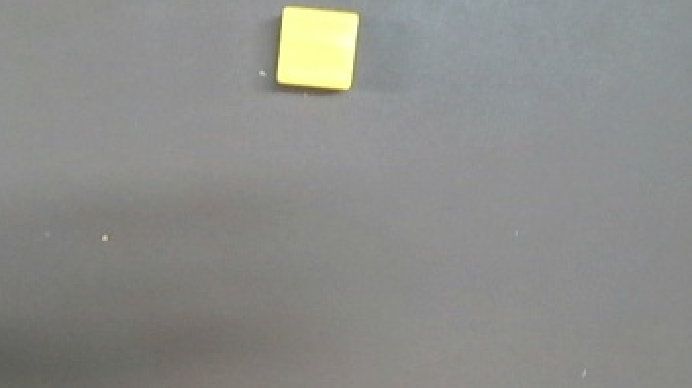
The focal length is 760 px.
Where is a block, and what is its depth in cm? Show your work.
Position in the image: (314, 48)
Endpoints: (313, 91), (320, 7)
Apparent span = √((320 - 313)² + (91 - 7)²) = 84 px
Real span ≈ 5.3 cm
Distance = focal length × real span / apparent span = 760 × 5.3 / 84 = 48.0 cm
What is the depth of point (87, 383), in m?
0.61
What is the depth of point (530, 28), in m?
0.53
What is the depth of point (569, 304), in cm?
58.4
